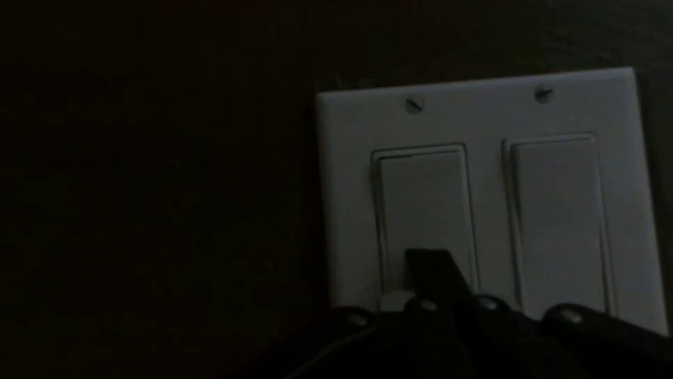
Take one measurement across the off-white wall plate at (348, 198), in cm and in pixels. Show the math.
Physical size ≈ 11.2 cm
Opposite edges: (326, 227), (651, 200)
Size in the image = √((651 − 326)² + (227 − 200)²) = 326 px
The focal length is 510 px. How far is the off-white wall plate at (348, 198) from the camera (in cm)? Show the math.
Depth = focal length × physical size ÷ size in the image = 510 × 11.2 ÷ 326 = 17.5 cm
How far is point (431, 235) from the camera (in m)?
0.170
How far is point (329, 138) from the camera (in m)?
0.171
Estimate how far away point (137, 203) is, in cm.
17.2
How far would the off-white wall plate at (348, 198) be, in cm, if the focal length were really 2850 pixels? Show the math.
Depth = focal length × physical size ÷ size in the image = 2850 × 11.2 ÷ 326 = 97.9 cm
